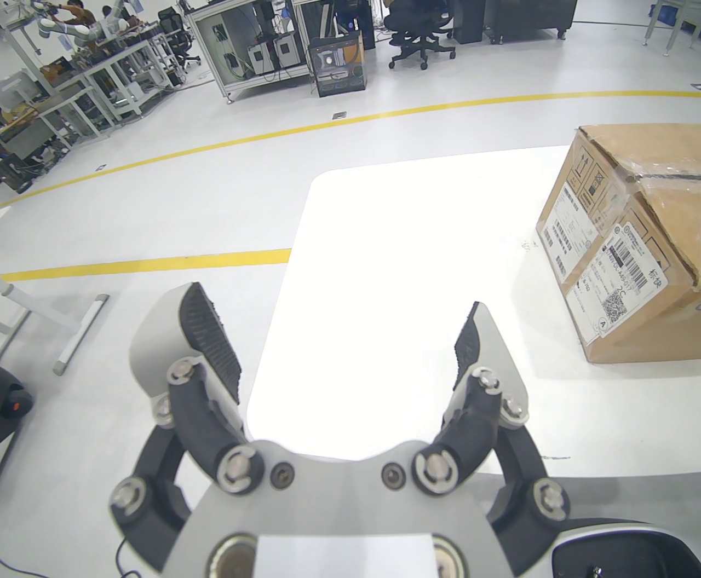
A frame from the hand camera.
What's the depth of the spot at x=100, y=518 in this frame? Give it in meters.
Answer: around 0.81 meters
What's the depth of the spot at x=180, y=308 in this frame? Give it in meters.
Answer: around 0.09 meters
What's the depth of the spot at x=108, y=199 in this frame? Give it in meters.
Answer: around 2.25 meters
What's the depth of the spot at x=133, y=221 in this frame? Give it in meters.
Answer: around 1.92 meters
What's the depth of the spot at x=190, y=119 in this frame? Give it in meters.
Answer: around 2.96 meters
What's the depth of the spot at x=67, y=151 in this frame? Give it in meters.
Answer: around 3.50 meters
